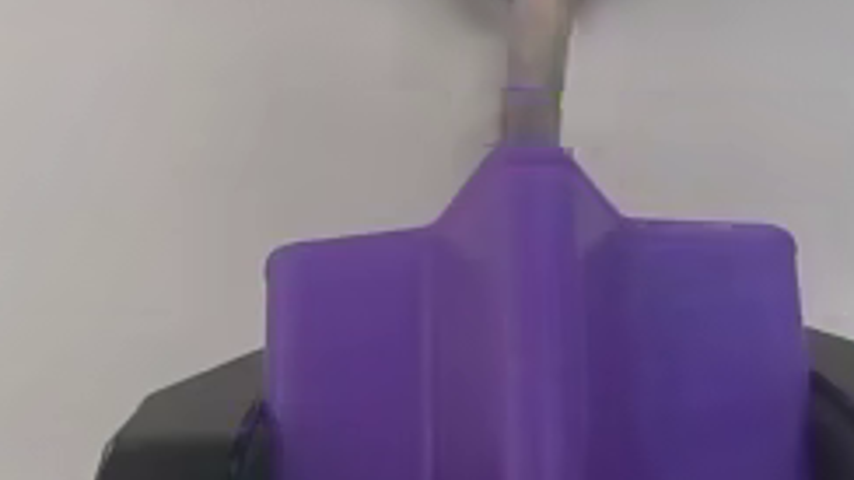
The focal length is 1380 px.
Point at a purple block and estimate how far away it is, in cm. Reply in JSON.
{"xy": [540, 397], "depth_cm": 7.4}
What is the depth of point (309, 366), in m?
0.080
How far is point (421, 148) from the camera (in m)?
0.108
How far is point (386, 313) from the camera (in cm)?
8.1
